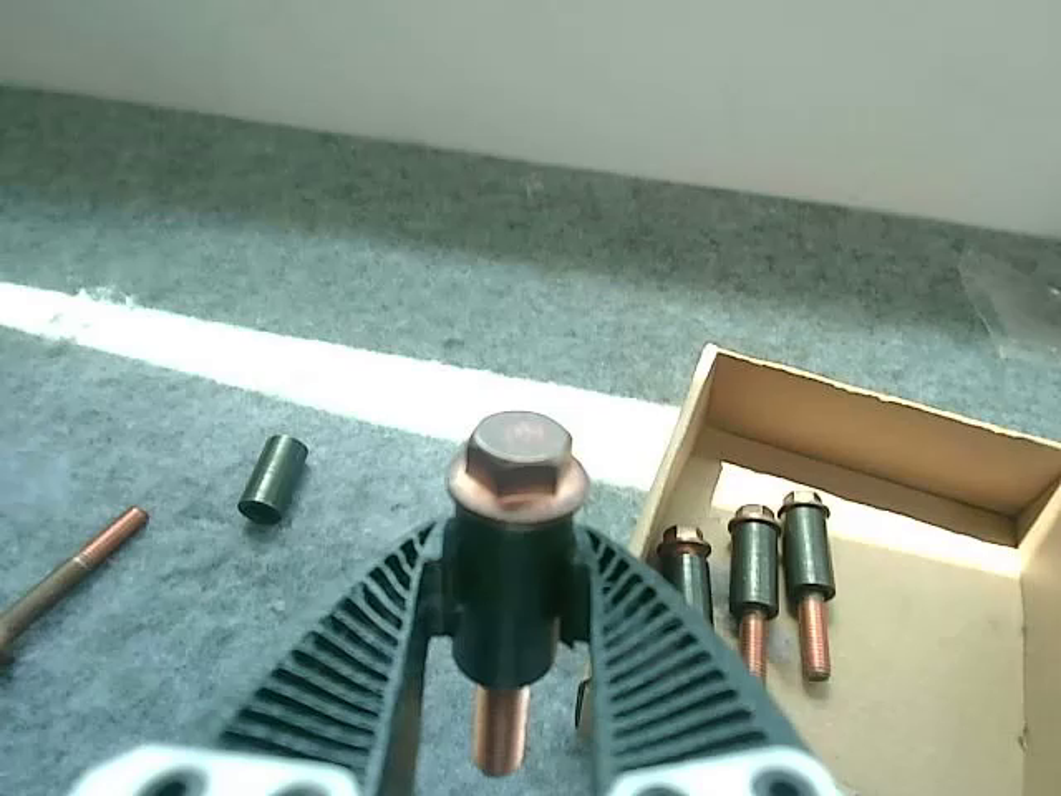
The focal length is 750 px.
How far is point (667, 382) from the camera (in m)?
0.366
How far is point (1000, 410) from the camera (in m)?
0.361
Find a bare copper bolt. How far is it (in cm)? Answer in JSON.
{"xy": [68, 574], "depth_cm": 28.1}
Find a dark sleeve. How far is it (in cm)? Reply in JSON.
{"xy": [518, 564], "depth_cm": 11.0}
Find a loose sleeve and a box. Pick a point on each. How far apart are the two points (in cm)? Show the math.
Loose sleeve: at (276, 480), depth ~ 30.5 cm
Box: at (862, 435), depth ~ 31.5 cm
Gap across the image ~ 24.4 cm
Depth gap = 31.5 - 30.5 = 1.0 cm
Straight-line distance = sqrt(gap across the image**2 + depth gap**2) = sqrt(24.4**2 + 1.0**2) = 24.4 cm
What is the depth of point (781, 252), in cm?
43.7
